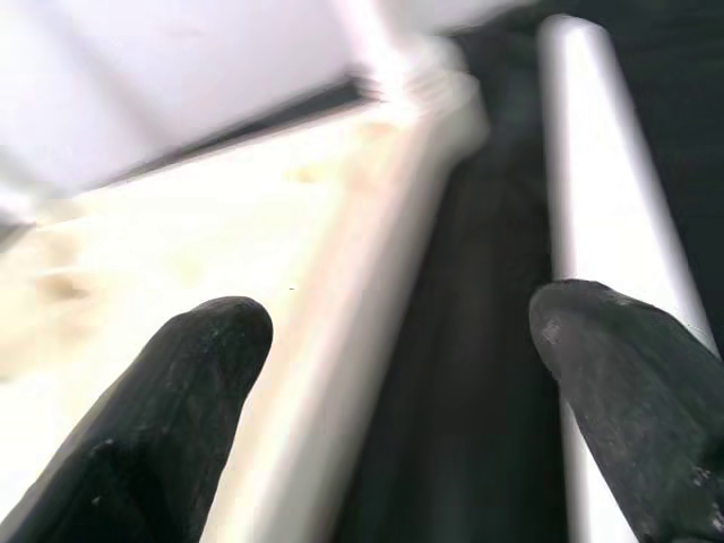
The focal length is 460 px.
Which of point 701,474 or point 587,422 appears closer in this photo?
point 701,474

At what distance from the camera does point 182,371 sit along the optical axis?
6.6cm

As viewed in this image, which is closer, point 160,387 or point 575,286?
point 160,387

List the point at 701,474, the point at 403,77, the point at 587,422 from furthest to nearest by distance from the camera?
the point at 403,77
the point at 587,422
the point at 701,474

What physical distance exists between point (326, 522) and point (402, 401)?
0.066m

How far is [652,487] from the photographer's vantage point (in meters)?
0.066

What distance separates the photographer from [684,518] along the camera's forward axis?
61mm

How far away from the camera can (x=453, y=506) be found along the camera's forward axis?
18.0 centimetres

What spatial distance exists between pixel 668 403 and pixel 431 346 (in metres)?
0.188

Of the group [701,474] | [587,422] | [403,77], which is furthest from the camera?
[403,77]

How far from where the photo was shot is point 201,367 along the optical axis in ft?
0.228

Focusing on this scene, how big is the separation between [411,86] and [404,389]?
18.0 centimetres

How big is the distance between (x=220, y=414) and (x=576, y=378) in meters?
0.063

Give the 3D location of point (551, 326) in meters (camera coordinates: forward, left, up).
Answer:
(0.092, -0.038, -0.012)

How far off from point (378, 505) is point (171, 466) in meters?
0.153

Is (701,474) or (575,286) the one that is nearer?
(701,474)

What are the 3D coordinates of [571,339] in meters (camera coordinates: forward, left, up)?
(0.084, -0.039, -0.013)

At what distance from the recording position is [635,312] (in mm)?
73

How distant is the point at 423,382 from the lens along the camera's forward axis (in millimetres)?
234

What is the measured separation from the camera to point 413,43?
284mm

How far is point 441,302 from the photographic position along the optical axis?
0.263 metres

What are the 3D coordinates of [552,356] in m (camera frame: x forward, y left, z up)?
(0.093, -0.039, -0.018)
